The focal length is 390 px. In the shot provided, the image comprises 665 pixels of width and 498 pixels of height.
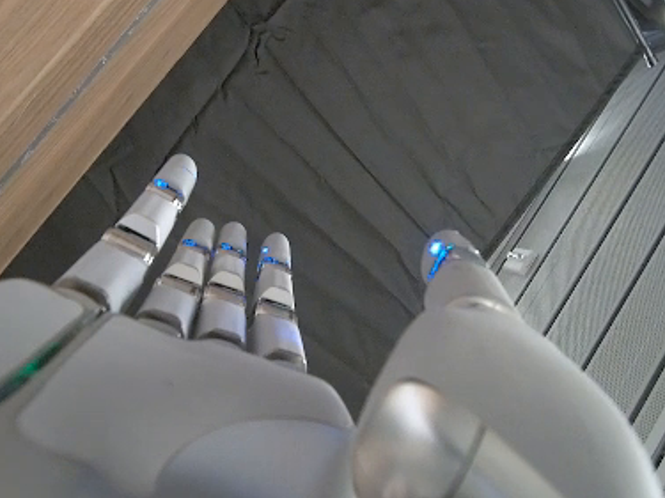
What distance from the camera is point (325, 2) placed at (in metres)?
0.816

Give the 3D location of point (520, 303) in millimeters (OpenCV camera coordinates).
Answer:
(849, 232, 1897)

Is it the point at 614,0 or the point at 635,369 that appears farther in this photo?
the point at 635,369

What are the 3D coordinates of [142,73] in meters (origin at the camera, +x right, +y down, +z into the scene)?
(-0.257, -0.219, 0.504)

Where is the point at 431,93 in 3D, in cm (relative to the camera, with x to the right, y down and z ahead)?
(23.1, -34.4, 96.0)

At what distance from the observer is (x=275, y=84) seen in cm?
79.4

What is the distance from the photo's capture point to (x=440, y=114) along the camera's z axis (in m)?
0.978

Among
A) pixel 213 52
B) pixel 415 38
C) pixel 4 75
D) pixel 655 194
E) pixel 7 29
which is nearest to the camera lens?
pixel 7 29

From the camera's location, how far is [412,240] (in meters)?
1.006

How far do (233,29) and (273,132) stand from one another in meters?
0.192

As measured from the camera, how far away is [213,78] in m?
0.734

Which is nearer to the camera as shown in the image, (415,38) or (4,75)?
(4,75)

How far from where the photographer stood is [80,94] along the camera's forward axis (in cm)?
37.1

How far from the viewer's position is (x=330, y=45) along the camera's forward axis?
33.09 inches

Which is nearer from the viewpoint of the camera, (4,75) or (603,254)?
(4,75)

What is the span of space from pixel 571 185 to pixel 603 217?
305 millimetres

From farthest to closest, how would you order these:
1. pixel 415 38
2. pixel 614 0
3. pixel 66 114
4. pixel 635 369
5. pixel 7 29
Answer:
pixel 635 369
pixel 614 0
pixel 415 38
pixel 66 114
pixel 7 29

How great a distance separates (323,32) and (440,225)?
0.512 meters

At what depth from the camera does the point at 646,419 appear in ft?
4.233

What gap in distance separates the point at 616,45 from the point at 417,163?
2.100ft

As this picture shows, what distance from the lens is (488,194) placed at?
1068 millimetres

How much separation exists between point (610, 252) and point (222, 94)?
1.673 meters

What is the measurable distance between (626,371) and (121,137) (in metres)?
1.634
